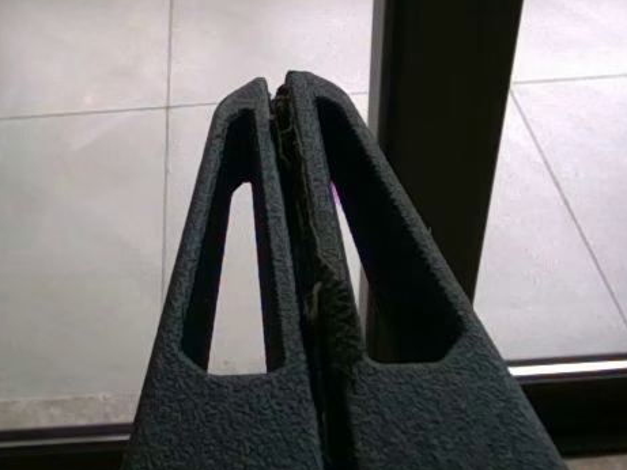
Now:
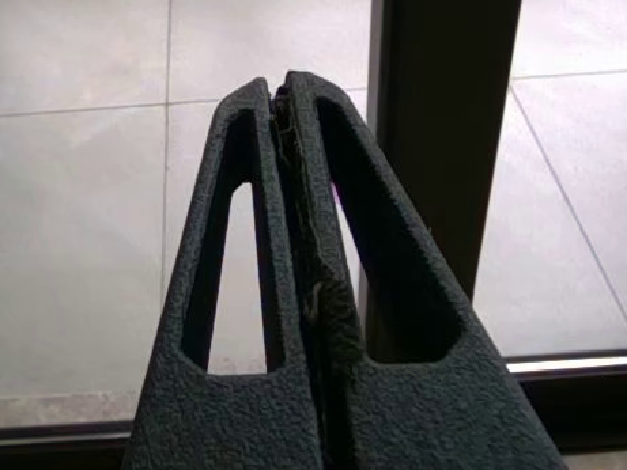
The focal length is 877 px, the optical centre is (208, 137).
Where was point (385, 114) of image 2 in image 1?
[386, 117]
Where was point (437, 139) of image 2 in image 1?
[438, 142]
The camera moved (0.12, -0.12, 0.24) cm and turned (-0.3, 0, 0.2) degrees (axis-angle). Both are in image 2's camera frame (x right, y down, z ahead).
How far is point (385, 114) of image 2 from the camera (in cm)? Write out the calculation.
Same point in image 1: (386, 117)
Lens distortion: small
Corrected for the turn = (386, 117) rotated by (0.3, 0, -0.2) degrees = (386, 112)
Parallax in y = 112 − 114 = -2 px, too small to triangulate
Estimated depth ≈ 64.9 cm
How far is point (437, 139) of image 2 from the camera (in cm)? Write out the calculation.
Same point in image 1: (438, 142)
Lens distortion: small
Corrected for the turn = (438, 142) rotated by (0.3, 0, -0.2) degrees = (438, 137)
Parallax in y = 137 − 139 = -2 px, too small to triangulate
Estimated depth ≈ 65.8 cm
